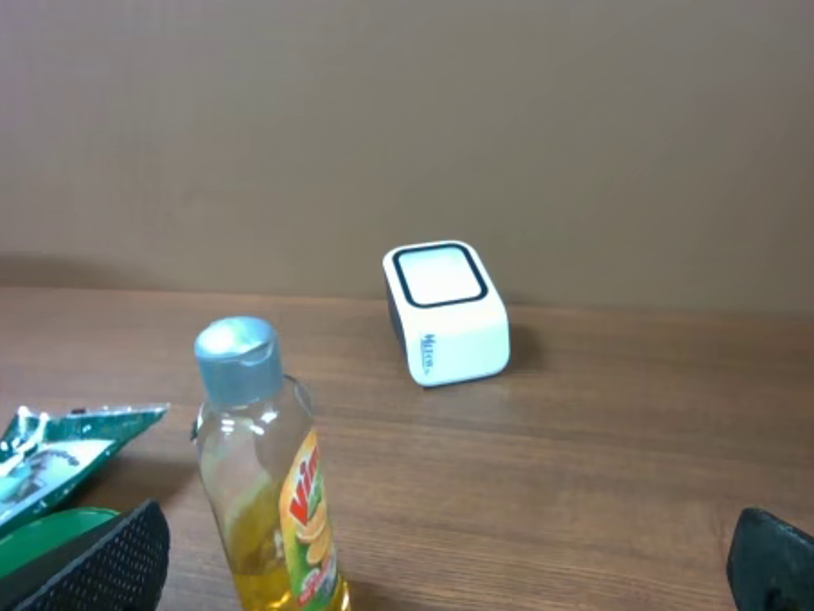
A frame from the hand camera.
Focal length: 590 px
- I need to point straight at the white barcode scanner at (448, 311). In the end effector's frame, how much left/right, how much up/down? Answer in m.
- Left by 0.003 m, down by 0.122 m.
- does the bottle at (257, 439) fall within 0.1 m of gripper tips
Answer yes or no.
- No.
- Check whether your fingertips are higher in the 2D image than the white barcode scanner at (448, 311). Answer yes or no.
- No.
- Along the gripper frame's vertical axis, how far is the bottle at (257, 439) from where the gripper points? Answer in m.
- Down by 0.064 m.
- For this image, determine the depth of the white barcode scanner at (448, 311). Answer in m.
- 0.483 m.
